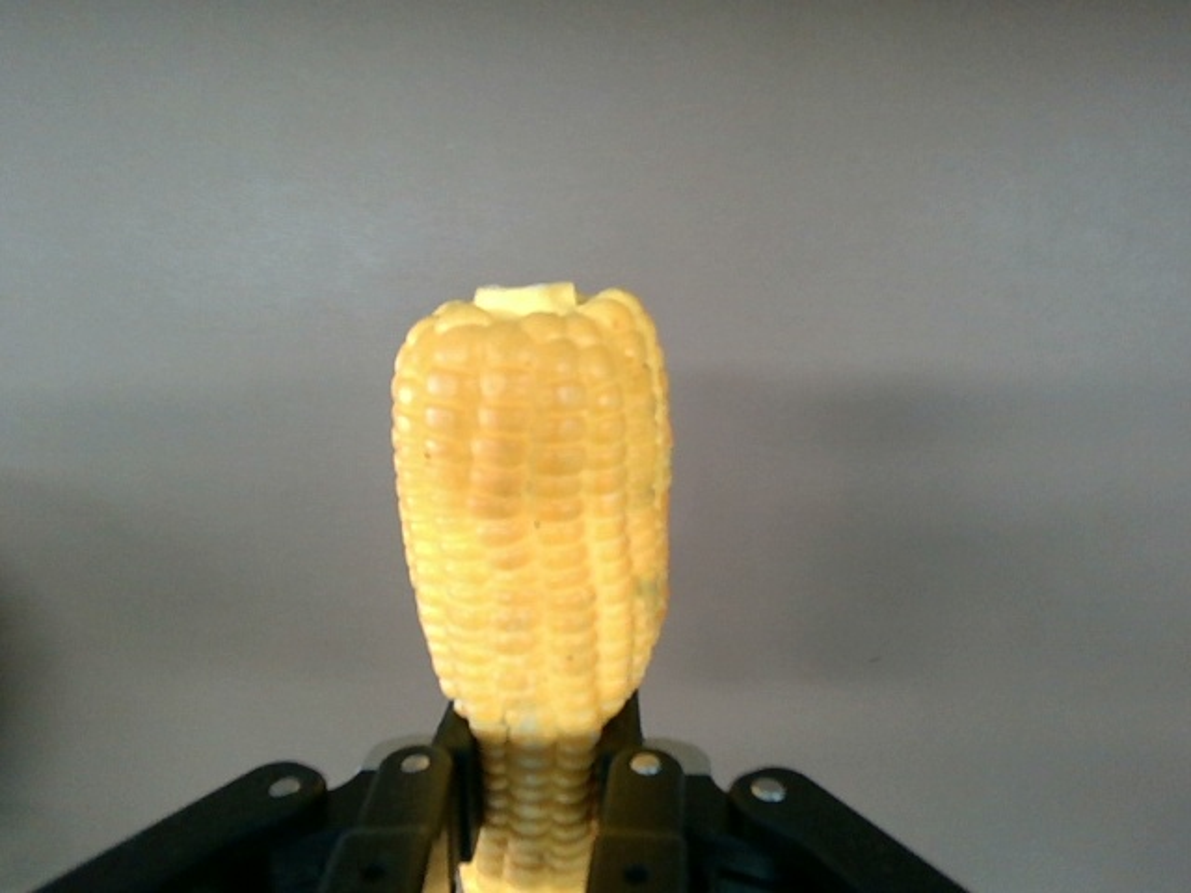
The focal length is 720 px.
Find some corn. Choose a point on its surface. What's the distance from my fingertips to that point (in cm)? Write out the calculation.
Where the fingertips would meet: pixel (552, 711), depth ~ 16.4 cm
Corn: pixel (531, 395), depth ~ 10.9 cm
Ahead = object depth - fingertip depth = 10.9 - 16.4 = -5.5 cm
Right of the fingertips ~ 0.0 cm
Down from the fingertips ~ -6.8 cm
Straight-line distance = sqrt(ahead**2 + right**2 + down**2) = sqrt((-5.5)**2 + 0.0**2 + (-6.8)**2) = 8.7 cm
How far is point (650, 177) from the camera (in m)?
0.345
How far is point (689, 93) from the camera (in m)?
0.336
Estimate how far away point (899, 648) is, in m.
0.388
